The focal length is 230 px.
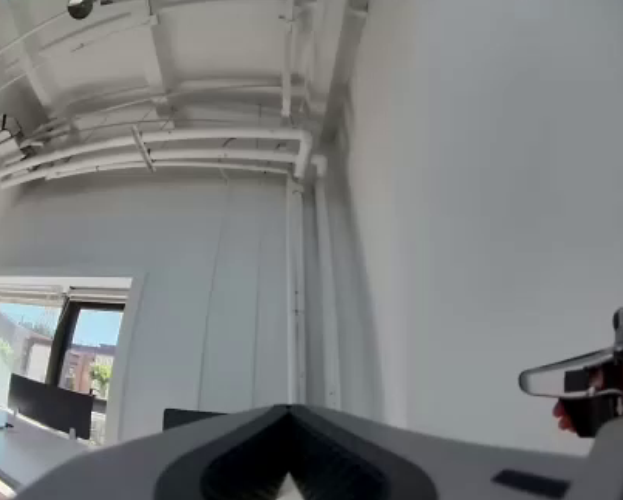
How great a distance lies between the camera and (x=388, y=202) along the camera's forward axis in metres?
1.308

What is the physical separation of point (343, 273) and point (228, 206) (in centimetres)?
102.3

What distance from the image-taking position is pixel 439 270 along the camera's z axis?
0.852m

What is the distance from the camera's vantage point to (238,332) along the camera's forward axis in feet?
4.100

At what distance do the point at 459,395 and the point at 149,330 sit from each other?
157.2cm

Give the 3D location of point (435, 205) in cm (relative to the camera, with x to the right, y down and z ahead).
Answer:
(50.4, -19.4, 91.7)

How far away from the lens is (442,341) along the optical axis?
30.19 inches

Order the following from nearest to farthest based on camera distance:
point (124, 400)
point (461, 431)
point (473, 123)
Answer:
1. point (461, 431)
2. point (473, 123)
3. point (124, 400)

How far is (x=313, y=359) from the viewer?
1.240 meters

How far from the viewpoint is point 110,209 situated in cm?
158.6

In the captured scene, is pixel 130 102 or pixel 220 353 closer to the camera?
pixel 220 353

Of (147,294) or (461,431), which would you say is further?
(147,294)

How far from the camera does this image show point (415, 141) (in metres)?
1.069

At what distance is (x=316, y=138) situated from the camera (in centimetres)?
234.4

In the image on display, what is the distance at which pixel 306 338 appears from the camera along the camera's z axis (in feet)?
4.283

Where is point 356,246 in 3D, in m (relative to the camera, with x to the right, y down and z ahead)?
(0.330, -0.027, 1.725)

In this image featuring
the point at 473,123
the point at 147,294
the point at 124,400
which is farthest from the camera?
the point at 147,294

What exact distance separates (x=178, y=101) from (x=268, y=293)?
2166mm

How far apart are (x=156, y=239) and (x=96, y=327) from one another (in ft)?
2.809

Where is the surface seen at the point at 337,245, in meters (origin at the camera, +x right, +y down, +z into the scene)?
(0.196, -0.037, 1.747)

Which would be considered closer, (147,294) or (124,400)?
(124,400)

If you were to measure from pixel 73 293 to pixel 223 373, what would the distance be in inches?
57.04

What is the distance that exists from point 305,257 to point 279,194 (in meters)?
0.643
